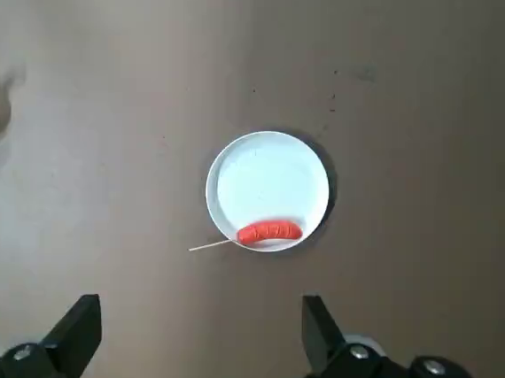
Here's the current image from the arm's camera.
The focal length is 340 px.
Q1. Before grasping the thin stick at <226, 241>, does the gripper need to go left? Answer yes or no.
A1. No.

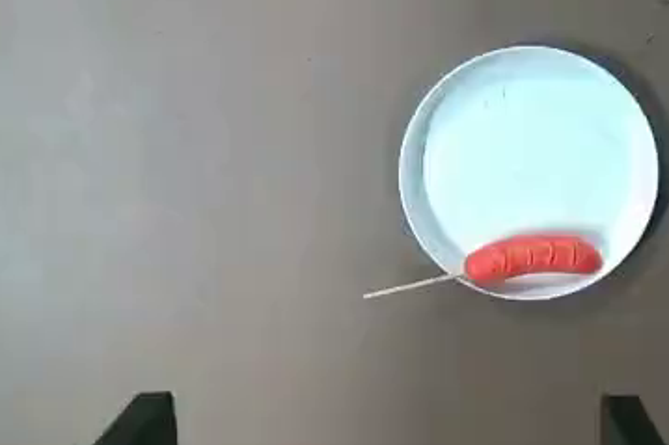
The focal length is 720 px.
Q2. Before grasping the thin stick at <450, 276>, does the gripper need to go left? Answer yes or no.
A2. No.

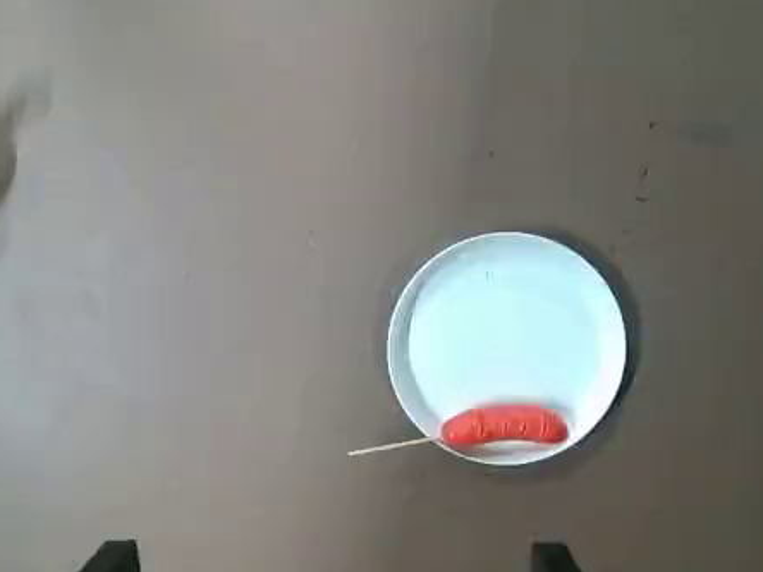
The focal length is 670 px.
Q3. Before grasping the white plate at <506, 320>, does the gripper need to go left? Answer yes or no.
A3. No.

